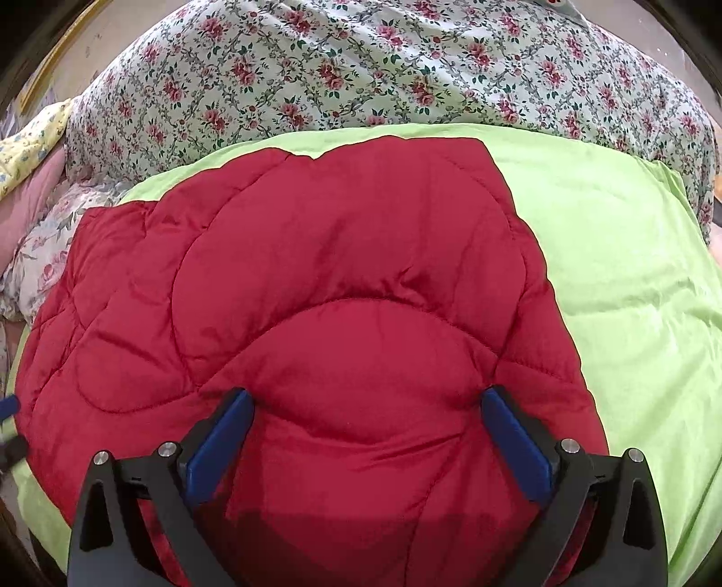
Relative to the camera, is pixel (197, 178) nearer than pixel (152, 177)? Return a boolean.
True
How far do you reckon pixel (282, 439) is from pixel (193, 284)?
Straight line: 89 millimetres.
Give me the range from the camera to pixel (132, 328).
117 millimetres or so.
